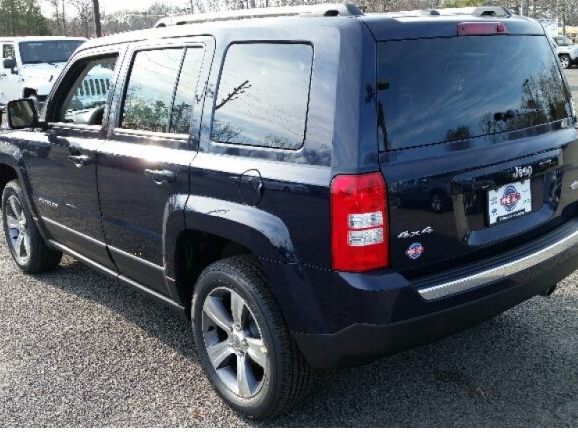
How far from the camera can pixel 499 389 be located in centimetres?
330

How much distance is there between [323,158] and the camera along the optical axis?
103 inches

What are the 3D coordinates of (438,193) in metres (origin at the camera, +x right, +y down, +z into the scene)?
(0.62, -0.10, 2.67)

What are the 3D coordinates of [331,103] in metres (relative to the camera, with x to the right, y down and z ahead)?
(0.17, -0.46, 2.60)

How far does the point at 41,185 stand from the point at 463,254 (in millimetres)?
3229

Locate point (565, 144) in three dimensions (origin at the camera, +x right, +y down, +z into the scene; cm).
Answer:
(142, -37, 326)

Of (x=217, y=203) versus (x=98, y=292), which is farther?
(x=98, y=292)

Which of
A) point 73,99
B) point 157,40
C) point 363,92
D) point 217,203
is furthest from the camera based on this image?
point 73,99

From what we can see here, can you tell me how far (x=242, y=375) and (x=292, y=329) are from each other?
0.54 m

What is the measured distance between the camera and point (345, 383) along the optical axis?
11.5 feet

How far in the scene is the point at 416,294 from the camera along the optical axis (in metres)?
2.62

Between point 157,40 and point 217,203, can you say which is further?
point 157,40

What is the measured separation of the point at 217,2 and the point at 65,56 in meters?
20.2

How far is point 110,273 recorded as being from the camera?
4.21 metres

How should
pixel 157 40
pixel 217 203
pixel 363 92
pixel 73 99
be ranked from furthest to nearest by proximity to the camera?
1. pixel 73 99
2. pixel 157 40
3. pixel 217 203
4. pixel 363 92

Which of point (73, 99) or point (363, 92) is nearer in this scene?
point (363, 92)

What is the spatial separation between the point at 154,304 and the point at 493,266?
2.63m

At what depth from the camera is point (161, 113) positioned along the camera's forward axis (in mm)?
3541

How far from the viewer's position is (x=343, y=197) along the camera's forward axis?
253cm

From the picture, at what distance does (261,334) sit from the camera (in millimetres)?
2943

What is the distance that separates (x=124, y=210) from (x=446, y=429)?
6.98ft

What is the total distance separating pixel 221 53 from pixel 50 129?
1970mm

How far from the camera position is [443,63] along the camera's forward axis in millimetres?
2764
